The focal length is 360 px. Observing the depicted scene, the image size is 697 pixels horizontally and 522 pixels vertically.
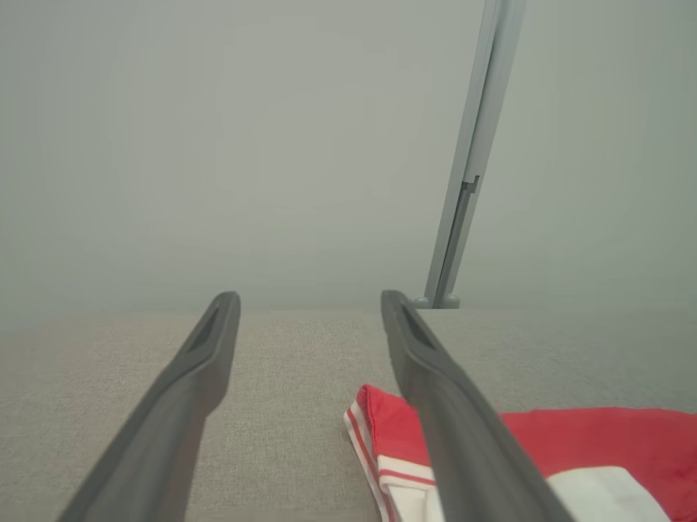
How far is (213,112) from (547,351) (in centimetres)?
60.1

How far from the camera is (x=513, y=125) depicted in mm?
728

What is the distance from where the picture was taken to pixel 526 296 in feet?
2.906

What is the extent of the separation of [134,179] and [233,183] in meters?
0.170

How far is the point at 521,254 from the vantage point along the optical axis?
2.747 ft

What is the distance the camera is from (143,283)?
65.6 cm

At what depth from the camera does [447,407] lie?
0.072m

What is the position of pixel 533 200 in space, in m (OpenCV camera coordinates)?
(0.393, -0.129, 0.795)

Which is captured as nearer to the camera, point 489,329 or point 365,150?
point 489,329

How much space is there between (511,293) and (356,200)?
1.484ft

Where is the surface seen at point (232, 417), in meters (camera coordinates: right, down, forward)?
(-0.090, 0.123, 0.266)

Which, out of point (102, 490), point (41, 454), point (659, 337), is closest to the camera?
point (102, 490)

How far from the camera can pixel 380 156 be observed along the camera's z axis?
68.6 centimetres

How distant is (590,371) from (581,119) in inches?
23.21

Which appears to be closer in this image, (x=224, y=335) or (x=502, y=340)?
(x=224, y=335)

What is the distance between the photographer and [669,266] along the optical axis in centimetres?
94.1

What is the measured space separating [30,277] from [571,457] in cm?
83.1

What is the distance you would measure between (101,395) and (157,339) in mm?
89

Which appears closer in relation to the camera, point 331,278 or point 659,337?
point 659,337

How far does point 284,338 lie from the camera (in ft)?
1.245

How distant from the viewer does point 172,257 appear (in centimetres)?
65.3

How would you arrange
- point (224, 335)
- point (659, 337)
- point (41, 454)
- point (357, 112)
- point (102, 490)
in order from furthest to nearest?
1. point (357, 112)
2. point (659, 337)
3. point (41, 454)
4. point (224, 335)
5. point (102, 490)

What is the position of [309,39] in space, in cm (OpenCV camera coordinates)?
(-6.4, -36.8, 59.3)
